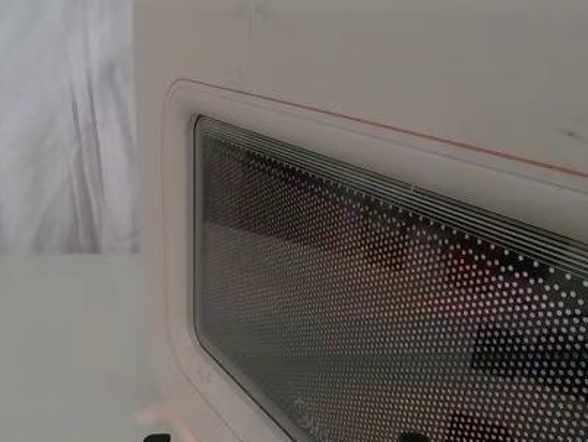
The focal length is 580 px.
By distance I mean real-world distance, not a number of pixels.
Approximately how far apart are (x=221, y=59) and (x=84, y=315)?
12.58 inches

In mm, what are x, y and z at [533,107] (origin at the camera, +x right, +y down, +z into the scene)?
(55, -26, 139)

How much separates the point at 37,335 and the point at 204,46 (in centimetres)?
30.8

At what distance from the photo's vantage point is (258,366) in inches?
10.59

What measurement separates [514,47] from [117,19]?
21.75 inches

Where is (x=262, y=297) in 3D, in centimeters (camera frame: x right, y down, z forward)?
(-1.4, 3.5, 25.8)

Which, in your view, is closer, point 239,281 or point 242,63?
point 242,63

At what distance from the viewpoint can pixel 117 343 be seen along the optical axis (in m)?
0.445

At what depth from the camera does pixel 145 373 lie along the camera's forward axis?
0.408m

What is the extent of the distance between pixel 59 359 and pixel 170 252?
172 mm

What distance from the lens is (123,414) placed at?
365 millimetres

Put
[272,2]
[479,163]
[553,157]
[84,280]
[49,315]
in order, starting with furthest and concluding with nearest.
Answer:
1. [84,280]
2. [49,315]
3. [272,2]
4. [479,163]
5. [553,157]

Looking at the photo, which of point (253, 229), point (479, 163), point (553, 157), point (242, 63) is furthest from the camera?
point (253, 229)

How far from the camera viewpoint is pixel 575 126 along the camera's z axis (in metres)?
0.131

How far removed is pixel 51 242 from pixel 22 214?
0.046 metres

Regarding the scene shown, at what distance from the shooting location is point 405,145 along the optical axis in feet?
0.583

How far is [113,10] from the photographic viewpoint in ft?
1.988

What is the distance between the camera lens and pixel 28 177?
641 mm

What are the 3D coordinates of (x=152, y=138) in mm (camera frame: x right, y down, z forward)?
(-75, -44, 307)

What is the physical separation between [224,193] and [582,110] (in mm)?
168

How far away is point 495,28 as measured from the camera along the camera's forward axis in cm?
14.3

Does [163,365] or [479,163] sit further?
[163,365]

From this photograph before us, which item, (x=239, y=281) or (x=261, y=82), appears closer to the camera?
(x=261, y=82)
